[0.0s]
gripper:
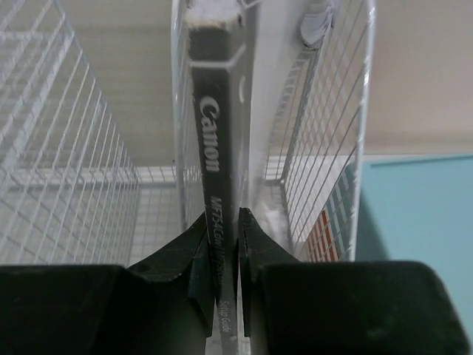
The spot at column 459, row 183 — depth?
Depth: 202 mm.
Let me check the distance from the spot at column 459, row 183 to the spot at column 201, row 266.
Estimated: 204 mm.
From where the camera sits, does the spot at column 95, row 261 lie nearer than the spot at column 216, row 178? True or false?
False.
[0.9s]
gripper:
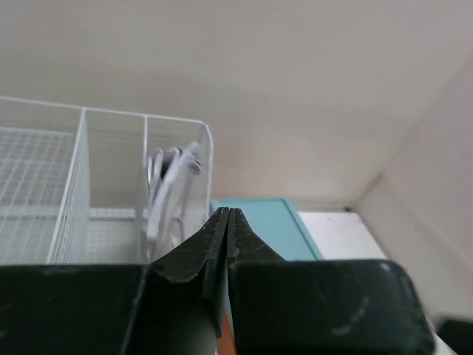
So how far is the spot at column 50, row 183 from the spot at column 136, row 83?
approx 259 mm
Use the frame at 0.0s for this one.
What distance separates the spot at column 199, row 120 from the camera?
65 mm.
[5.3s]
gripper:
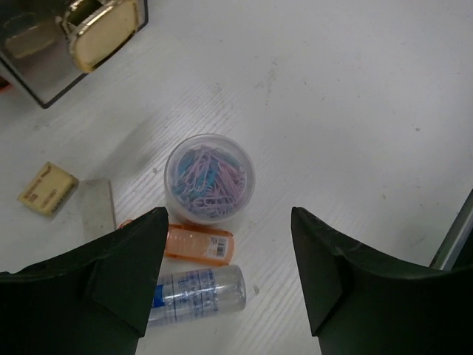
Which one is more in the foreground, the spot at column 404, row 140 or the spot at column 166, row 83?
The spot at column 166, row 83 is closest.
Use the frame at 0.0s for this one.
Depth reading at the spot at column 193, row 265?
Its depth is about 78 mm.
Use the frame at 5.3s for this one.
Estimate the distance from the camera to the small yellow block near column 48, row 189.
I'd estimate 199 mm.
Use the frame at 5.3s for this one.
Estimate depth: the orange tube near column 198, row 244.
Around 214 mm.
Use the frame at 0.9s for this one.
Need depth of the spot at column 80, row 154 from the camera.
It's about 398 mm away.
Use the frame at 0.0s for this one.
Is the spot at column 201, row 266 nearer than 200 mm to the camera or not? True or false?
True.
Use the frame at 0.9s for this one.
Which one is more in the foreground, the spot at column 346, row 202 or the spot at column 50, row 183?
Should be the spot at column 50, row 183.
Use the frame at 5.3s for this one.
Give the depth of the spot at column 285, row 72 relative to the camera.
278 mm from the camera.
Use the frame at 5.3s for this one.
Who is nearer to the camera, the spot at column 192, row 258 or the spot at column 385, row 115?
The spot at column 192, row 258 is in front.
